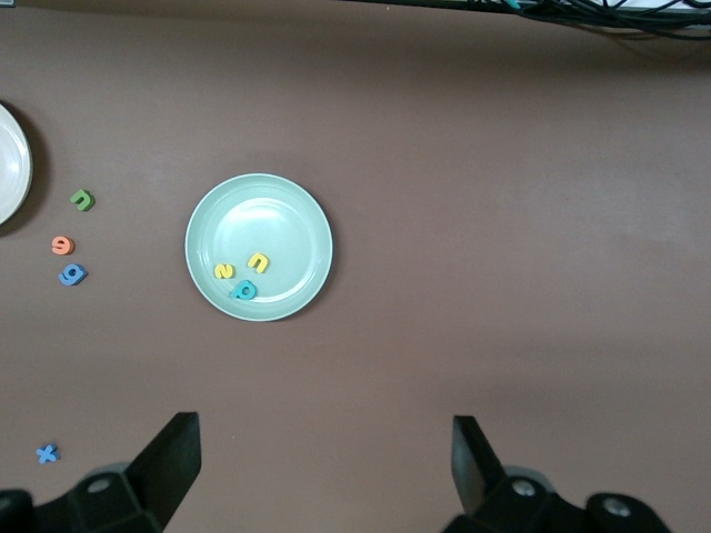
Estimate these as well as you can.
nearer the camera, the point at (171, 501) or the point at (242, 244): The point at (171, 501)
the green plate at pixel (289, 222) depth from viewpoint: 0.595 m
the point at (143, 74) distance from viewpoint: 0.590 m
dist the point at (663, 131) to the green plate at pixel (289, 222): 0.531 m
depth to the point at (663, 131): 0.587 m
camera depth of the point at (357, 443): 0.619 m
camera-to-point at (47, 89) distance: 0.593 m
